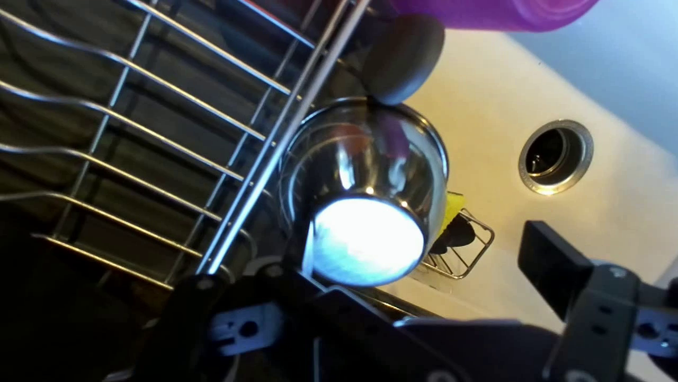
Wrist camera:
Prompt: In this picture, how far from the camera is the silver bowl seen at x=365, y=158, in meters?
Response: 0.161m

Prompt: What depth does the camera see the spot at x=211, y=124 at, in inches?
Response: 9.9in

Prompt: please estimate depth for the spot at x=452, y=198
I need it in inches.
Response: 15.1in

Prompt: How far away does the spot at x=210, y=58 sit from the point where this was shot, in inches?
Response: 9.3in

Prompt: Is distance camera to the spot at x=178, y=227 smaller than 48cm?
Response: yep

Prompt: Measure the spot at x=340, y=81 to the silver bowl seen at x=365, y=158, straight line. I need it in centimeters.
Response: 10.4cm

